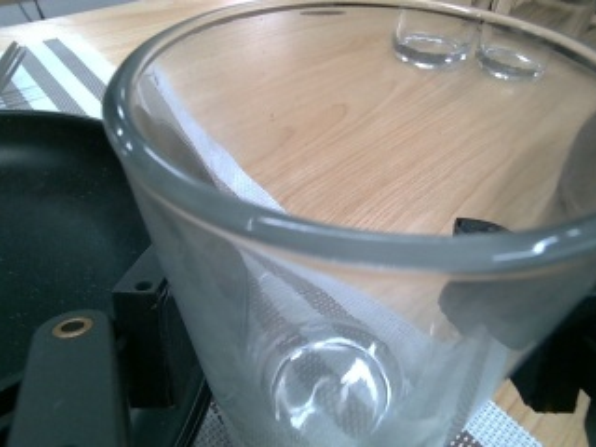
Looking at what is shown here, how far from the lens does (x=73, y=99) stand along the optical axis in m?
0.25

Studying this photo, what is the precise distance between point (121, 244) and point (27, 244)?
3.9 centimetres

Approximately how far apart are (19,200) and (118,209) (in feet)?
0.15

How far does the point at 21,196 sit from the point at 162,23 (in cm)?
22.2

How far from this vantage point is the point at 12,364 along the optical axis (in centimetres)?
12.7

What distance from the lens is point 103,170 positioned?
0.583ft

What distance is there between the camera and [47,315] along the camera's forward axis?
0.454 ft

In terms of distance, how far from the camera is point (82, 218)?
0.550ft

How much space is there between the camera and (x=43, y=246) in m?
0.16

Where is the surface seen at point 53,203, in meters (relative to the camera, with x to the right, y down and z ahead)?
(-0.105, -0.008, 0.172)

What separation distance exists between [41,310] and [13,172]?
3.01 inches

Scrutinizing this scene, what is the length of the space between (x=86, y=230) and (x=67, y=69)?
0.552 ft

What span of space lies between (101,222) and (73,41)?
21.4cm

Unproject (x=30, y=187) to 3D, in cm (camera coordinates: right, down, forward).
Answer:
(-11.8, -1.6, 17.7)

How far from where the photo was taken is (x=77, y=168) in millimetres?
180

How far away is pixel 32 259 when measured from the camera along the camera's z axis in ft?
0.51

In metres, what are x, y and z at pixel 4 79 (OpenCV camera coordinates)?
(-0.190, -0.094, 0.260)

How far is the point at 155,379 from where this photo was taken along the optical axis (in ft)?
0.24
